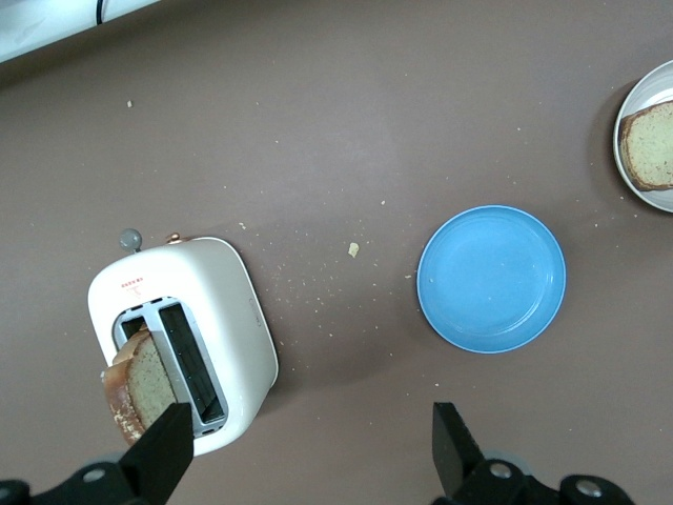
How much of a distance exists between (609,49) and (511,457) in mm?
574

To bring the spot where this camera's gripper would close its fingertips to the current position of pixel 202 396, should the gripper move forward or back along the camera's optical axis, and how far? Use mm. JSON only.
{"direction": "forward", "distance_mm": 272}

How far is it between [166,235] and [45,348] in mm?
246

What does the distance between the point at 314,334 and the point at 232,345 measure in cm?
17.0

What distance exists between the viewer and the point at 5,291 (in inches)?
22.63

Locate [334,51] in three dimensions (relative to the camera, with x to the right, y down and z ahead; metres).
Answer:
(-0.007, -0.273, 0.536)

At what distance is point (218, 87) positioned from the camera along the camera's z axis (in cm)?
54.3

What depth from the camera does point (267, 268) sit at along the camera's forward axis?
1.853 feet

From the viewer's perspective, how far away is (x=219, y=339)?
410 millimetres

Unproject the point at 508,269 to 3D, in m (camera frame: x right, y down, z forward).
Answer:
(0.230, 0.017, 0.554)

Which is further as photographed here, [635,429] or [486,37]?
[635,429]

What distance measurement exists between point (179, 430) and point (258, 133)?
0.472 metres

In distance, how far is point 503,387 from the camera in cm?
57.6

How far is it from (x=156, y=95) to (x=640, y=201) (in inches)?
26.46

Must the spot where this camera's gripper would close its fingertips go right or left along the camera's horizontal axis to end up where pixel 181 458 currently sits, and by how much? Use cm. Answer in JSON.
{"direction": "left", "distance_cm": 4.5}

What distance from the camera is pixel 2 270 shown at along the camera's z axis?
572mm

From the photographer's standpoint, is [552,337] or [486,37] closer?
[486,37]

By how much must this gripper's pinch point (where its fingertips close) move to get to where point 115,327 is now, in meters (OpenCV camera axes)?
(-0.218, 0.010, 0.247)

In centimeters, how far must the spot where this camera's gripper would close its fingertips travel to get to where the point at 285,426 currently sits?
46.5

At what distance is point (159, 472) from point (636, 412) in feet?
2.221

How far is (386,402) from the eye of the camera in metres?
0.580

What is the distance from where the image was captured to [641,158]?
52.7 centimetres

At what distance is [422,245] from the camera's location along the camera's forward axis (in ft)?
1.833

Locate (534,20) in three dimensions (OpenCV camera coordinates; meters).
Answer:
(0.255, -0.310, 0.529)
